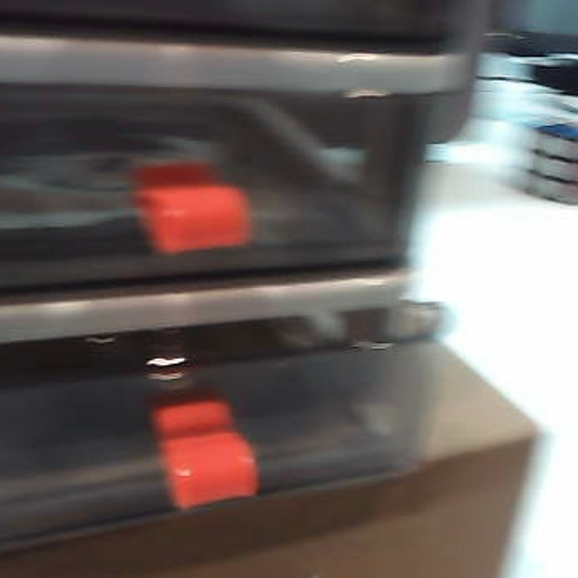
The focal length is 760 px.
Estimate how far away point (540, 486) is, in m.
0.357
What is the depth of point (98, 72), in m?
0.150
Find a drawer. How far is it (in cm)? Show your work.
Position in the image: (139, 441)
Edges: (131, 333), (147, 519)
Apparent span = sqrt((147 - 131)^2 + (519 - 333)^2) = 187 px
Real span: about 4.6 cm
Distance from the camera = focal length * real span / apparent span = 760 * 4.6 / 187 = 18.7 cm
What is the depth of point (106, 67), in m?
0.150
